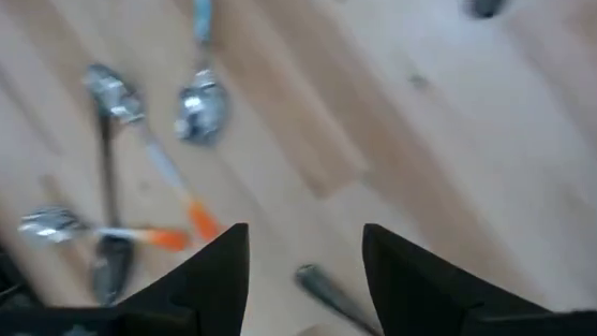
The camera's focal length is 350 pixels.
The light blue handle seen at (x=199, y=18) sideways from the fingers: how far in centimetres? 6.6 to the left
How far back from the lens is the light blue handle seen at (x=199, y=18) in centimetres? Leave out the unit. 25.6
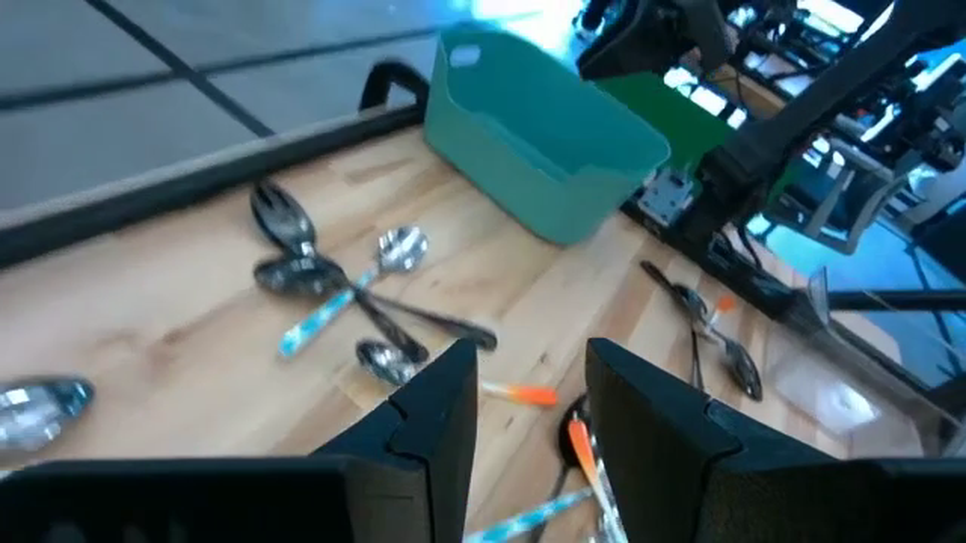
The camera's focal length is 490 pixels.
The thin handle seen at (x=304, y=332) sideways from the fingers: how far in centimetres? 14.2 to the left
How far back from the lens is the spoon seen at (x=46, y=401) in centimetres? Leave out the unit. 26.3
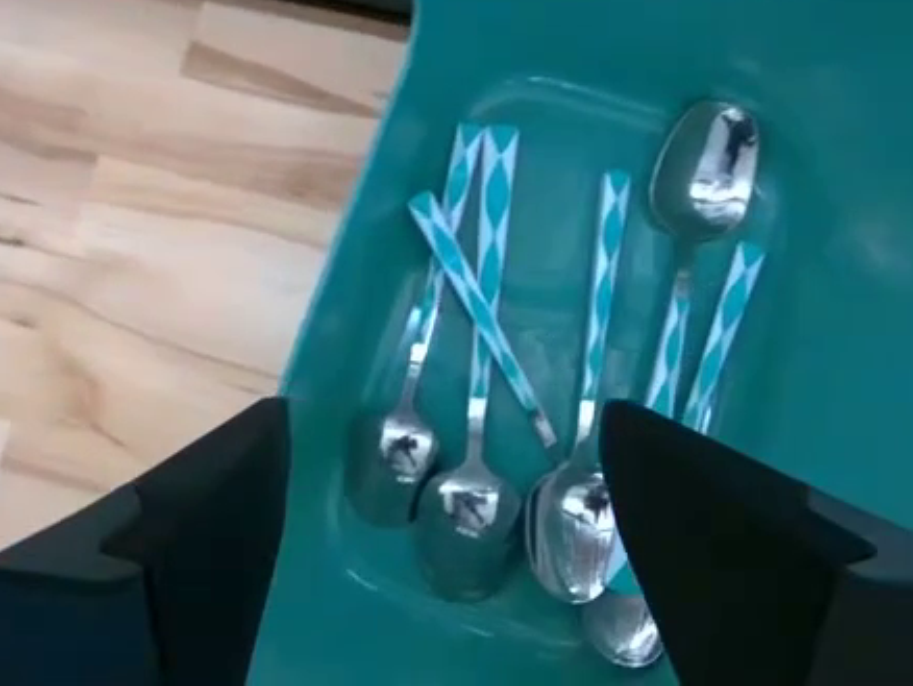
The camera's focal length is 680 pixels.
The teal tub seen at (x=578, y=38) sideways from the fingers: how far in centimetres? 6.7 to the right
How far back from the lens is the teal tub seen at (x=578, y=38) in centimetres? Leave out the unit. 27.6
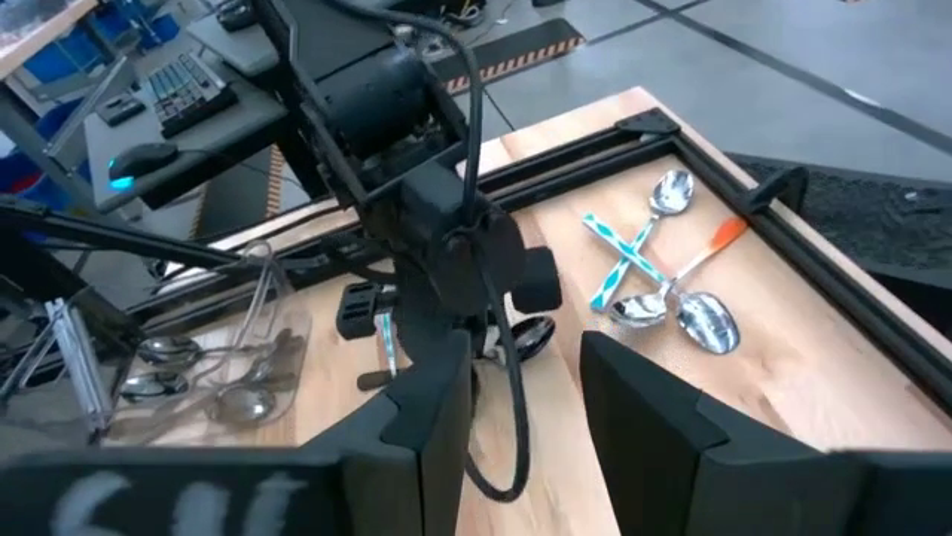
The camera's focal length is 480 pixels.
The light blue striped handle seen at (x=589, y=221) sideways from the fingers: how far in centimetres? 10.4 to the right
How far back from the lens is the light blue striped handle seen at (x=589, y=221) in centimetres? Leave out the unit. 52.6
